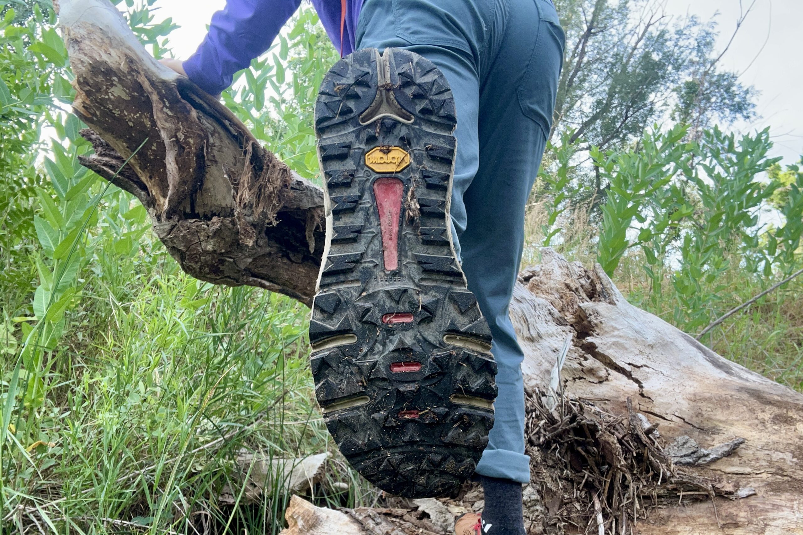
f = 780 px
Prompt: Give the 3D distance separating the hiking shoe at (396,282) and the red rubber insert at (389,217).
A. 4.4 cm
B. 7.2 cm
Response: A

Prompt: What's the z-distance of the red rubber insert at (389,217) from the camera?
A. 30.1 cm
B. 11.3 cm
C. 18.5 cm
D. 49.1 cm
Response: D

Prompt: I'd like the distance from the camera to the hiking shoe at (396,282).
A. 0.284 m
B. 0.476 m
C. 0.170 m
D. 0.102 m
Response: B

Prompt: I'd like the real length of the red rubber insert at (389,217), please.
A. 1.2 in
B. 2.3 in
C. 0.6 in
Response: B

